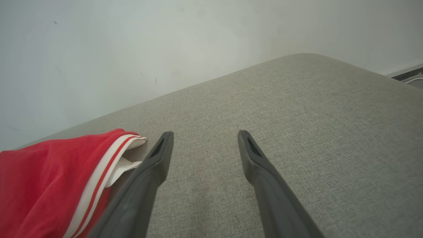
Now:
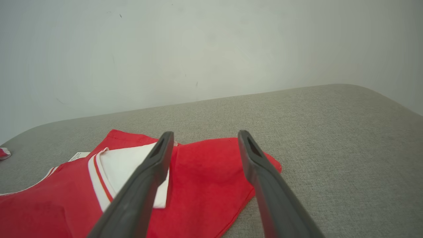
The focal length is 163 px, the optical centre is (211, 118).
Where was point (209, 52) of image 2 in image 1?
[160, 45]
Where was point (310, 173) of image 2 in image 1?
[259, 142]
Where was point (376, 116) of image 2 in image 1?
[321, 77]
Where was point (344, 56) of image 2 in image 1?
[292, 27]
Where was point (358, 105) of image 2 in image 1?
[304, 71]
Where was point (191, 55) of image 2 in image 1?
[142, 51]
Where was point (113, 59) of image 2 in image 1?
[58, 70]
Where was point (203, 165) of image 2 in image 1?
hidden
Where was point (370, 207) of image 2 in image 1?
[315, 163]
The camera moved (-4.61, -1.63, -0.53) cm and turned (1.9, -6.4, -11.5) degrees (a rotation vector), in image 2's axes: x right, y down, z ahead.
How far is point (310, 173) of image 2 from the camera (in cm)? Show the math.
Match in image 1: (259, 142)
Lens distortion: small
With the camera's turn undone = (259, 142) rotated by (-1.9, 6.4, 11.5) degrees = (273, 160)
Disparity in x = 273 - 310 = -37 px
Pixels from centre = 273 - 211 = 62 px
Depth = (focal length * move right - pixels from centre * move ahead) / disparity = (163 * (-4.61) - 62 * (-0.53)) / (-37) = (-751.43 - (-32.86)) / (-37) = -718.57 / (-37) = 19.4 cm
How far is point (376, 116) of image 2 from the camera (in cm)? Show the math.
Match in image 1: (321, 77)
Lens distortion: too large to triangulate
Estimated depth: about 25.7 cm
